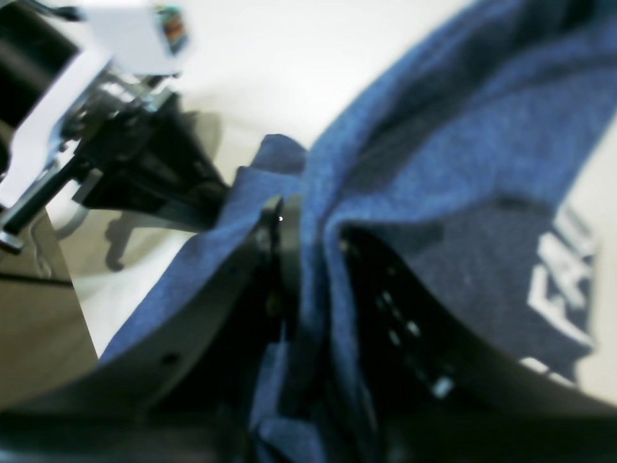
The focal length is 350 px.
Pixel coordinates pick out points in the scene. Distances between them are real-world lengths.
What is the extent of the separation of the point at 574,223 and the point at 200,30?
278 mm

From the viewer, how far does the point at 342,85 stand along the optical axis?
9.07 inches

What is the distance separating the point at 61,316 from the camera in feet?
3.55

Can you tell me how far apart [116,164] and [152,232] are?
62mm

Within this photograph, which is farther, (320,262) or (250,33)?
(250,33)

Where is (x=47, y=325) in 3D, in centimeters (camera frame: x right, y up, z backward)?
(-76.2, -27.6, -108.6)

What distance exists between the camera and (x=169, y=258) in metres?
0.24

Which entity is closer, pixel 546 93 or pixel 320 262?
pixel 320 262

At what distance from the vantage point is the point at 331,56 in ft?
0.78

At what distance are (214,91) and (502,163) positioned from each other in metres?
0.19

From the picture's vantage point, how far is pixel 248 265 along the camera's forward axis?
85 mm

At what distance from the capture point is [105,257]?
0.25 m

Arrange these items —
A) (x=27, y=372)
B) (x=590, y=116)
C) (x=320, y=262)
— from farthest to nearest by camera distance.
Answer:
(x=27, y=372), (x=590, y=116), (x=320, y=262)

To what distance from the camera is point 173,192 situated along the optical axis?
218 millimetres

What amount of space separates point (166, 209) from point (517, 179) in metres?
0.21

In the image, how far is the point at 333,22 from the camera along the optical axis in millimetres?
240

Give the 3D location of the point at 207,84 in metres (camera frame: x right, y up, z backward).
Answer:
(-0.070, 0.104, -0.254)

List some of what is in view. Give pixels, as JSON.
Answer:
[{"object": "cloth", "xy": [468, 129]}]
